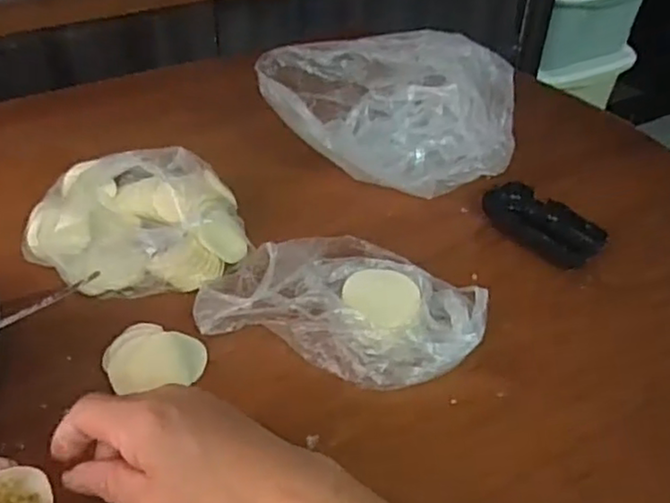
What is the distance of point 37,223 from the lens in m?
0.542

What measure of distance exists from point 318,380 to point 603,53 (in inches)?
57.84

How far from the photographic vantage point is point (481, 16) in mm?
1302

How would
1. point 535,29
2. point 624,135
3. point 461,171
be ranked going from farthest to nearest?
1. point 535,29
2. point 624,135
3. point 461,171

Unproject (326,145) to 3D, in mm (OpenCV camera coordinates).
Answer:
(-8, -95, 592)

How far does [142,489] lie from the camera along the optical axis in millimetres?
322

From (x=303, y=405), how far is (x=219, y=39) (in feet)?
2.319

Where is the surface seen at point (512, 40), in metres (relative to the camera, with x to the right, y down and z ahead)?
(0.376, -0.445, 1.394)

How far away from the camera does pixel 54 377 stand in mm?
462

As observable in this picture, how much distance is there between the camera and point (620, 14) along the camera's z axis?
1.577 metres

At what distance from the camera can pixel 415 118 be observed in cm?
67.5

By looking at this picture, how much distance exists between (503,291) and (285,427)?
227mm

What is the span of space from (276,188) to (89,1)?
0.369 meters

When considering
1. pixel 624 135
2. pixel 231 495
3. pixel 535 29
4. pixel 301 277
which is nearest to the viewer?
pixel 231 495

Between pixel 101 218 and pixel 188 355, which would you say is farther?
pixel 101 218

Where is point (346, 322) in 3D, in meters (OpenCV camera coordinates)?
(0.008, 0.051, 0.474)

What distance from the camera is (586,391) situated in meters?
0.480

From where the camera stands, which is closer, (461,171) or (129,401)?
(129,401)

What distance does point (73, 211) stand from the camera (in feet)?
1.747

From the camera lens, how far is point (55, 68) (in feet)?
2.943

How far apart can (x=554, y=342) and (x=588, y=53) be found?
1.324m

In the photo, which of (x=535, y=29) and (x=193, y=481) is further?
(x=535, y=29)

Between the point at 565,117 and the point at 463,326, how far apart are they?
37.5cm
